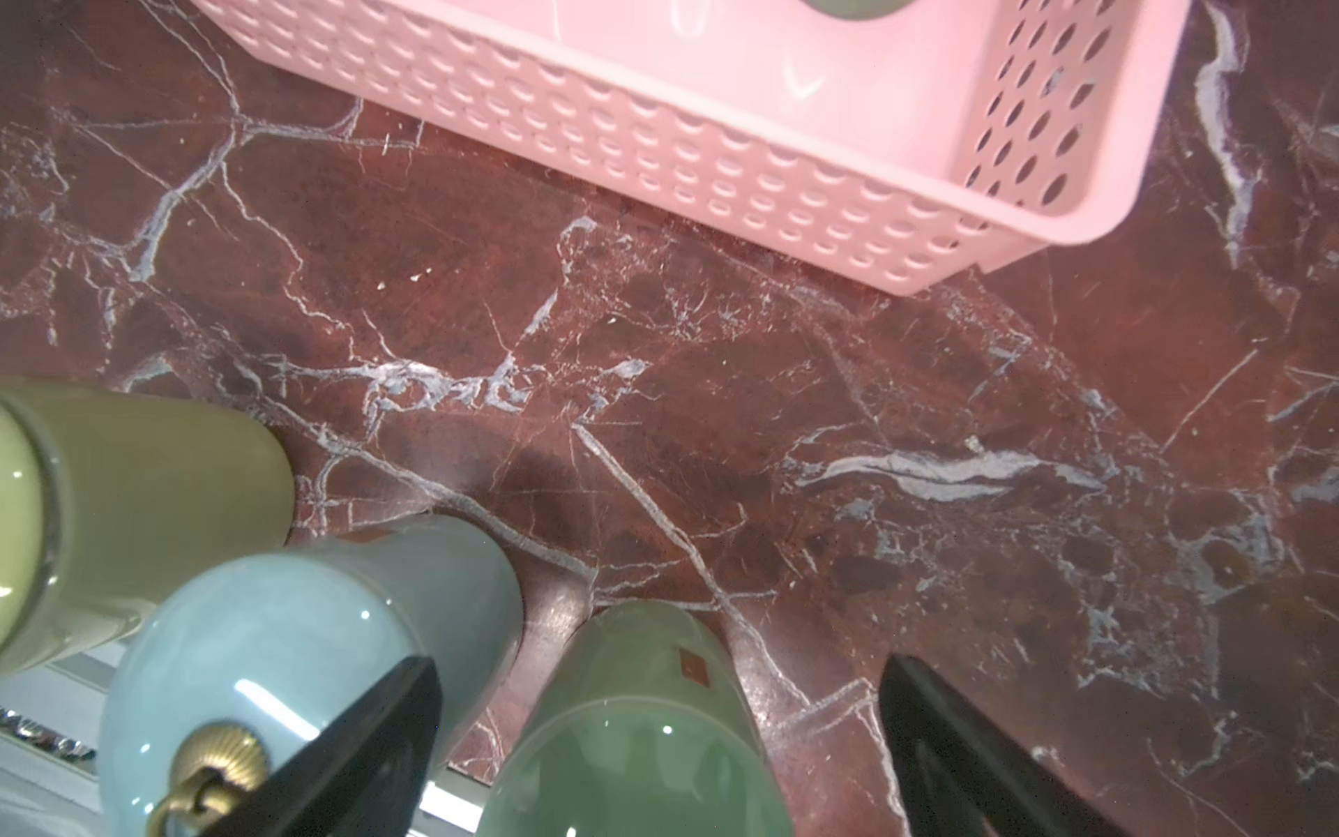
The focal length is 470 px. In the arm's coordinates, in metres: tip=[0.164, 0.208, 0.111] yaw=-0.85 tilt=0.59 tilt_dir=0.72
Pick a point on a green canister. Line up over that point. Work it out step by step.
Green canister: at (637, 754)
Going straight down, the gripper lands at: (660, 574)
Error right in the image ≈ -0.006 m
Error up in the image ≈ -0.023 m
Image right, in the arm's axes = (cos(yaw), sin(yaw)) = (cos(-0.85), sin(-0.85)) = (0.660, -0.751)
Image up, in the arm's axes = (-sin(yaw), cos(yaw)) = (0.751, 0.660)
Move = error right × image right + error up × image up = -0.006 × (0.660, -0.751) + (-0.023) × (0.751, 0.660) = (-0.021, -0.011) m
Goal = tip + move = (0.164, 0.208) + (-0.021, -0.011) = (0.143, 0.197) m
Length of the move = √((-0.021)² + (-0.011)²) = 0.024 m
Lined up already (within 0.02 m)? 0.024 ≥ 0.02, so no
